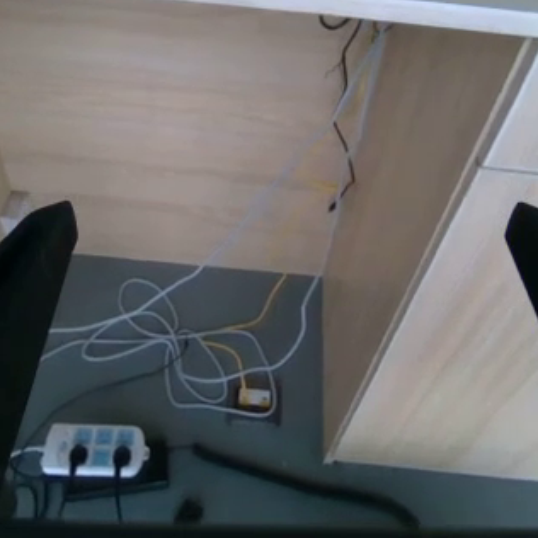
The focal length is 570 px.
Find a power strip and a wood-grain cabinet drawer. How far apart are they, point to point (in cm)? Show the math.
Power strip: pixel (103, 438), depth ~ 105.9 cm
Wood-grain cabinet drawer: pixel (465, 409), depth ~ 89.0 cm
Gap in the image plane ~ 62.0 cm
Depth gap = 105.9 - 89.0 = 16.9 cm
Total distance = sqrt(gap in the image plane**2 + depth gap**2) = sqrt(62.0**2 + 16.9**2) = 64.3 cm
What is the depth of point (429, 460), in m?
1.056
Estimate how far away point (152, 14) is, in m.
0.910
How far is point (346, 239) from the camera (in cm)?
109.8
